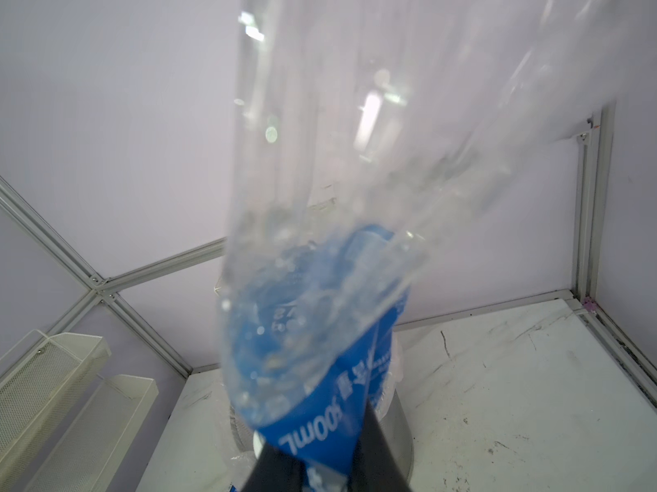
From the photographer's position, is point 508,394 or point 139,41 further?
point 508,394

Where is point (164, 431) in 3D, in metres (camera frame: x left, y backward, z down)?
(0.484, -0.816, 0.512)

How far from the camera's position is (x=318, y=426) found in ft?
0.22

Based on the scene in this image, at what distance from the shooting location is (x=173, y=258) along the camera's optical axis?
0.71 meters

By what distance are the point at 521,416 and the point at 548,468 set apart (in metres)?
0.07

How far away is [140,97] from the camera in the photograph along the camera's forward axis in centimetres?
50.5

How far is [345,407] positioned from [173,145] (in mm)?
621

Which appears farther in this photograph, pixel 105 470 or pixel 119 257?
pixel 119 257

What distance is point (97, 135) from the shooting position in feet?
1.80

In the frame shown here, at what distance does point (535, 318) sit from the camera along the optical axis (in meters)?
0.65

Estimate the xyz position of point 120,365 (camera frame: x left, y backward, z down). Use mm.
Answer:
(604, -795, 322)

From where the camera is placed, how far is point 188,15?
43.4 cm

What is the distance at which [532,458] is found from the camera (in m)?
0.48

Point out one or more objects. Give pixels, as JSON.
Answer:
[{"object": "blue label", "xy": [315, 340]}]

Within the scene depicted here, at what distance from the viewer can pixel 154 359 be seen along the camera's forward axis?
2.942ft

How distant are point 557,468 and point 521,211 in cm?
42.1

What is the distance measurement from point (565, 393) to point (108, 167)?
39.63 inches

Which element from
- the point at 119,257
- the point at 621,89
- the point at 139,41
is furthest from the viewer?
the point at 119,257
